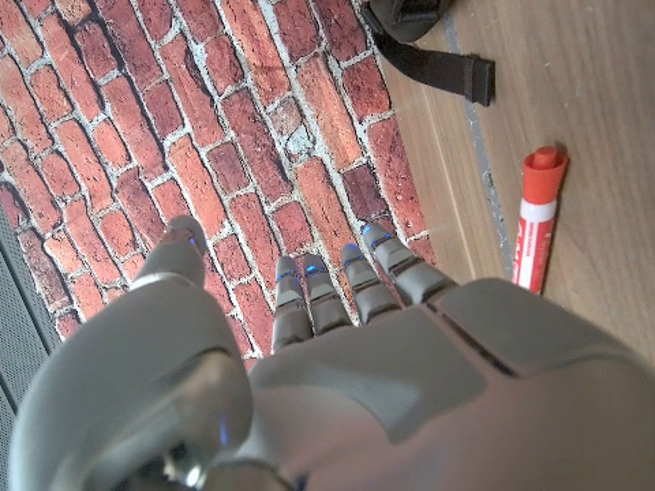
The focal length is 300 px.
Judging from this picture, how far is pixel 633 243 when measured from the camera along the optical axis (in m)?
0.155

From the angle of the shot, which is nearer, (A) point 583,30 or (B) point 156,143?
(A) point 583,30

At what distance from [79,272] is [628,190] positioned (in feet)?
2.650

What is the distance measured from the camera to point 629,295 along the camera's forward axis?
16.6cm

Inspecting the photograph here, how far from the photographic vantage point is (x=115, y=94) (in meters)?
0.541

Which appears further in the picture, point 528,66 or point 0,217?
point 0,217

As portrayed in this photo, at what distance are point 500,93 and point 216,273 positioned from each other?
0.523 metres

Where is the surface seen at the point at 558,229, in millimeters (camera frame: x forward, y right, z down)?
(204, 139, -8)

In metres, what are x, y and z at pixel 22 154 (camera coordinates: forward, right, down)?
(0.562, -0.631, -0.173)

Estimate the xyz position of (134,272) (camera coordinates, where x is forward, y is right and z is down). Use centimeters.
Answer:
(59.7, -41.0, 5.2)

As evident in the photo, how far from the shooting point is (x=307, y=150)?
0.541 metres

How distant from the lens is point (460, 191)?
34.0cm

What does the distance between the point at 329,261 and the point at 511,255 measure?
1.087 feet

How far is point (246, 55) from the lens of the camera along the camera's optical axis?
1.696 feet

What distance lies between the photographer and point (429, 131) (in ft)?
1.238

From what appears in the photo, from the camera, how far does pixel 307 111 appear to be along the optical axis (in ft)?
1.733

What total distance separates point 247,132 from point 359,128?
0.650 ft

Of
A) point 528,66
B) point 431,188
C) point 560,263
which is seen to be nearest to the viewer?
point 528,66

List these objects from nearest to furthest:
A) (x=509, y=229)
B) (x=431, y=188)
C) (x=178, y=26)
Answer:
1. (x=509, y=229)
2. (x=431, y=188)
3. (x=178, y=26)

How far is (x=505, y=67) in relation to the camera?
0.205 metres

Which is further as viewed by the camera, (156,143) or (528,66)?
(156,143)

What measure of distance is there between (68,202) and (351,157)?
1.915ft

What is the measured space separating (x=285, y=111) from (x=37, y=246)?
0.599 metres
